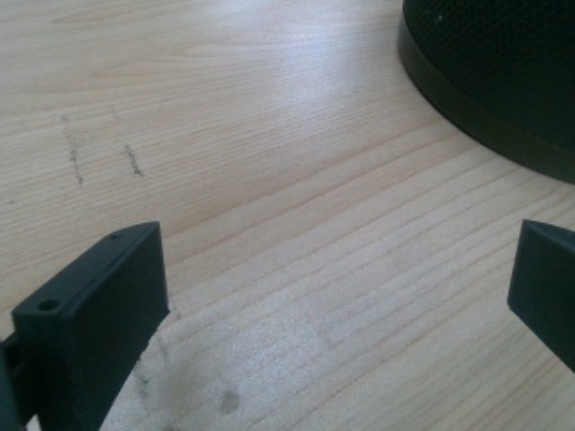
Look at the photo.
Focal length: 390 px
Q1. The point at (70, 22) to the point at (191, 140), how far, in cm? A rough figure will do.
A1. Straight line: 12 cm.

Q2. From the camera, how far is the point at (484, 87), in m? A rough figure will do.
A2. Approximately 0.18 m.

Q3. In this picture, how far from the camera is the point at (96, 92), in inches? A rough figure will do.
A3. It's roughly 7 in from the lens.

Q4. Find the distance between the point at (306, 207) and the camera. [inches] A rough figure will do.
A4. Close to 6 in.

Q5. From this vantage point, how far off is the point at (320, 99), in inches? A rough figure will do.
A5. Around 8 in.

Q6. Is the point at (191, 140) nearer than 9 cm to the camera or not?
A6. No.

